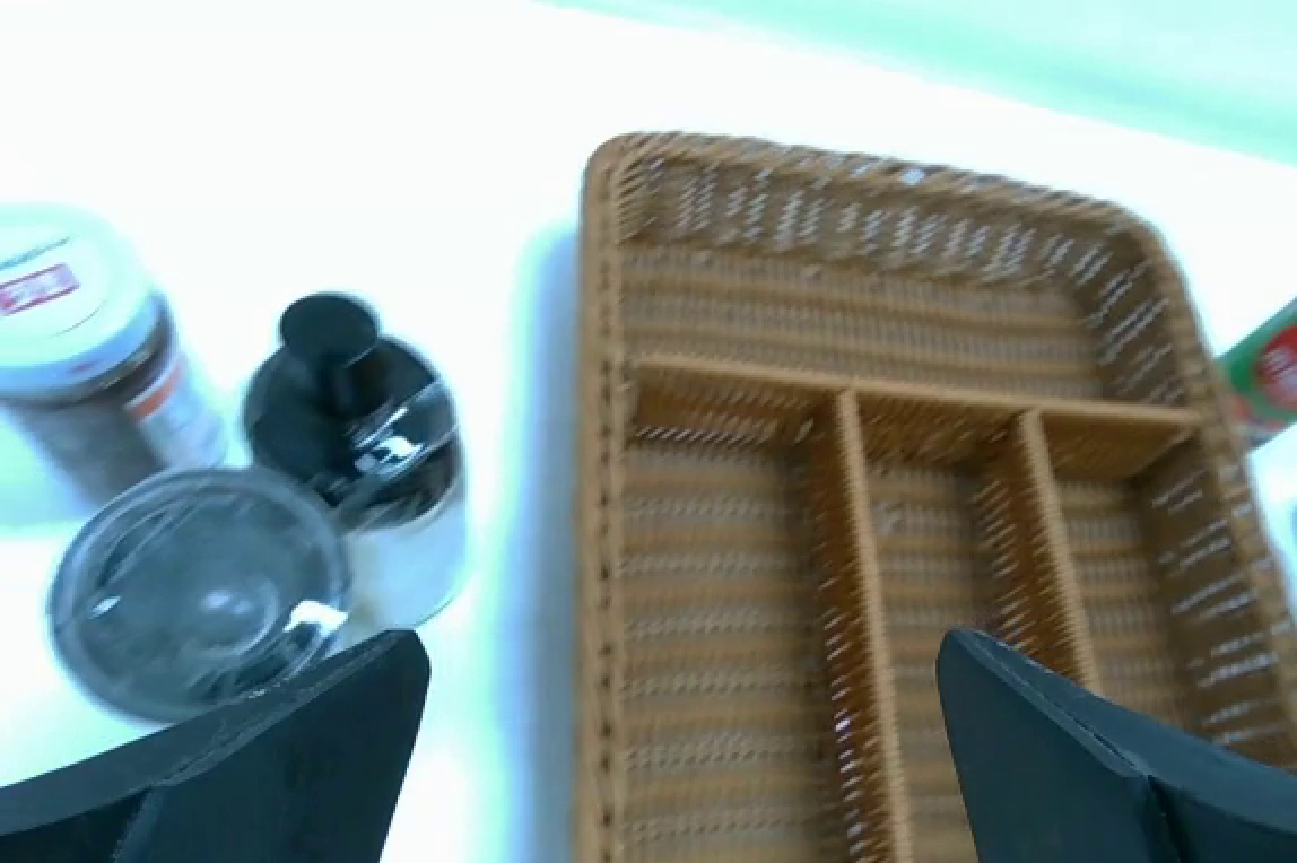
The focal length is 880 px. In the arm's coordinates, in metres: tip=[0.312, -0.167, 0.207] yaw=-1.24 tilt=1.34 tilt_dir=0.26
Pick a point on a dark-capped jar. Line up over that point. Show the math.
Dark-capped jar: at (351, 441)
Going straight down, the gripper lands at: (579, 798)
Offset right in the image ≈ -0.073 m
Offset up in the image ≈ 0.082 m
Image right, in the arm's axes = (cos(yaw), sin(yaw)) = (cos(-1.24), sin(-1.24)) = (0.325, -0.946)
Image up, in the arm's axes = (-sin(yaw), cos(yaw)) = (0.946, 0.325)
Move = offset right × image right + offset up × image up = -0.073 × (0.325, -0.946) + 0.082 × (0.946, 0.325) = (0.054, 0.096) m
New position = tip + move = (0.312, -0.167) + (0.054, 0.096) = (0.366, -0.071) m
Distance to move = √(0.054² + 0.096²) = 0.110 m
Already lined up (within 0.02 m)? 0.110 ≥ 0.02, so no
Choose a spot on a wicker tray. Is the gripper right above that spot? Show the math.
Wicker tray: at (595, 678)
Going straight down, the gripper lands at: (579, 798)
Offset right in the image ≈ 0.002 m
Offset up in the image ≈ 0.037 m
Image right, in the arm's axes = (cos(yaw), sin(yaw)) = (cos(-1.24), sin(-1.24)) = (0.325, -0.946)
Image up, in the arm's axes = (-sin(yaw), cos(yaw)) = (0.946, 0.325)
Move = offset right × image right + offset up × image up = 0.002 × (0.325, -0.946) + 0.037 × (0.946, 0.325) = (0.036, 0.010) m
New position = tip + move = (0.312, -0.167) + (0.036, 0.010) = (0.348, -0.157) m
Distance to move = √(0.036² + 0.010²) = 0.037 m
Lined up (within 0.02 m)? 0.037 ≥ 0.02, so no
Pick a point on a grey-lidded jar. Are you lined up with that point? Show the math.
Grey-lidded jar: at (80, 340)
Going straight down, the gripper lands at: (579, 798)
Offset right in the image ≈ -0.156 m
Offset up in the image ≈ 0.117 m
Image right, in the arm's axes = (cos(yaw), sin(yaw)) = (cos(-1.24), sin(-1.24)) = (0.325, -0.946)
Image up, in the arm's axes = (-sin(yaw), cos(yaw)) = (0.946, 0.325)
Move = offset right × image right + offset up × image up = -0.156 × (0.325, -0.946) + 0.117 × (0.946, 0.325) = (0.060, 0.186) m
New position = tip + move = (0.312, -0.167) + (0.060, 0.186) = (0.372, 0.019) m
Distance to move = √(0.060² + 0.186²) = 0.195 m
Lined up (within 0.02 m)? 0.195 ≥ 0.02, so no
